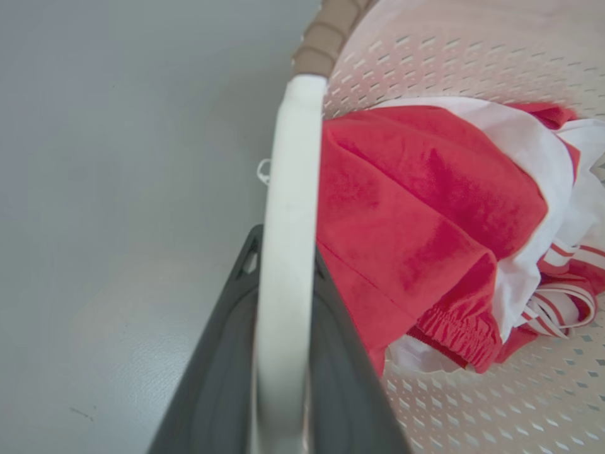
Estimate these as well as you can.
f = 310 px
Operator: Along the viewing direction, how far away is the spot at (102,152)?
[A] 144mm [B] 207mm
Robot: B
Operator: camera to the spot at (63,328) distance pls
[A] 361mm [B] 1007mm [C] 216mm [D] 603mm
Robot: C
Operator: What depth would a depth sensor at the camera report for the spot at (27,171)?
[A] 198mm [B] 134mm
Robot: A
